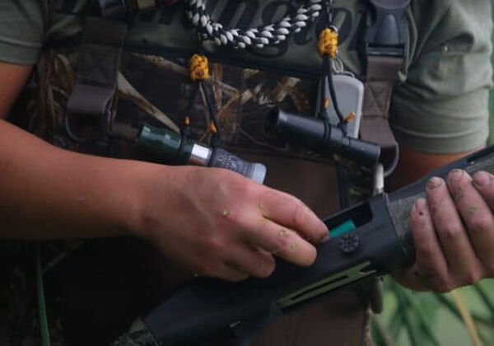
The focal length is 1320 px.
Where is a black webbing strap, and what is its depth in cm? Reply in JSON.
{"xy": [97, 69], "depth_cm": 123.4}
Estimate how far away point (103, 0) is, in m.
1.216
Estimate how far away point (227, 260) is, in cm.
114.0
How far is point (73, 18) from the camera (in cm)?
123.6
